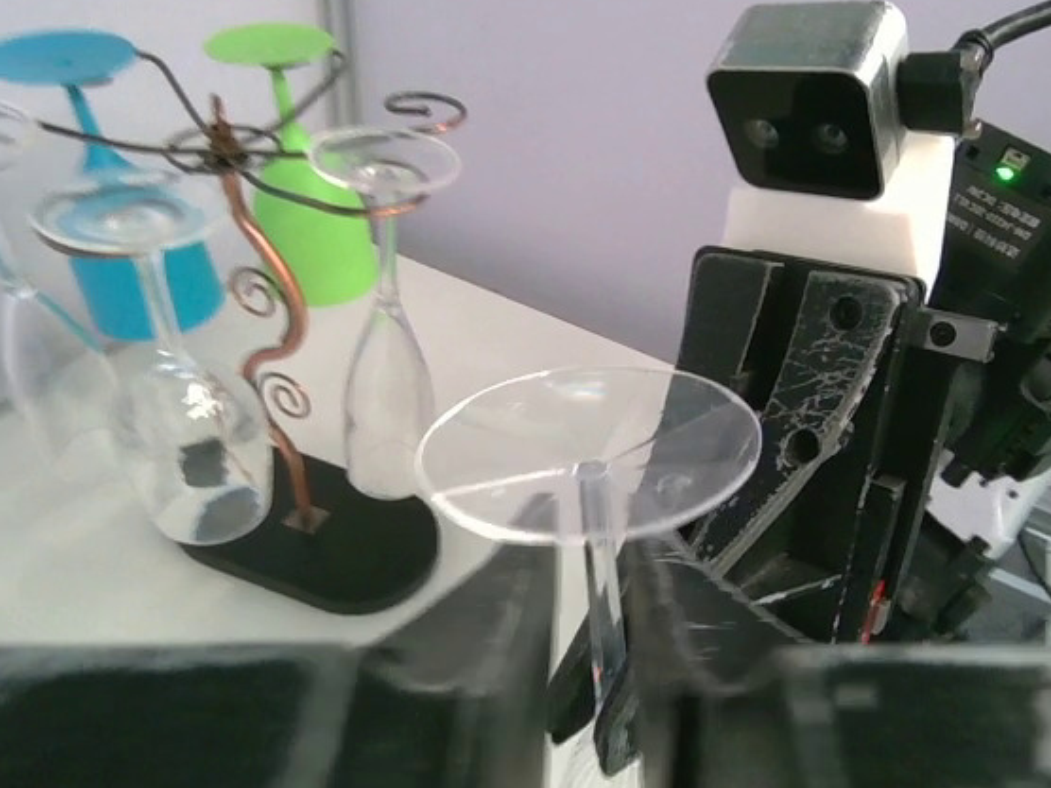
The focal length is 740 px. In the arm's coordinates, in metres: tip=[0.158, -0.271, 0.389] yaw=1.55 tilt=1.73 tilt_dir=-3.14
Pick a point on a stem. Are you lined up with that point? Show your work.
Stem: pixel (607, 641)
Where the gripper would land if it went straight down: (592, 518)
Error right in the picture ≈ 0.006 m
Error up in the picture ≈ -0.017 m
Picture right, in the arm's axes = (cos(yaw), sin(yaw)) = (cos(1.55), sin(1.55)) = (0.021, 1.000)
Picture up, in the arm's axes = (-sin(yaw), cos(yaw)) = (-1.000, 0.021)
Move = error right · picture right + error up · picture up = 0.006 · (0.021, 1.000) + (-0.017) · (-1.000, 0.021) = (0.017, 0.006) m
Target = tip + move = (0.158, -0.271) + (0.017, 0.006) = (0.175, -0.265) m
Distance to move = √(0.017² + 0.006²) = 0.018 m
Lined up (within 0.02 m)? 0.018 < 0.02, so yes
